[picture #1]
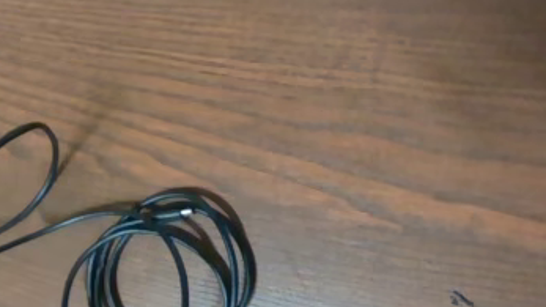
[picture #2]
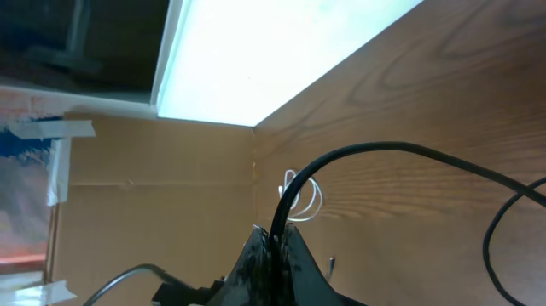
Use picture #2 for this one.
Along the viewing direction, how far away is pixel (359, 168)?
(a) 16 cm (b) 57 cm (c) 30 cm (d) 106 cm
(b)

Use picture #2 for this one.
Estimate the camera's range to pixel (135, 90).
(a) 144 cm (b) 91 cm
(b)

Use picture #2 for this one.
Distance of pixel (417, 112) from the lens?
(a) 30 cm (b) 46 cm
(b)

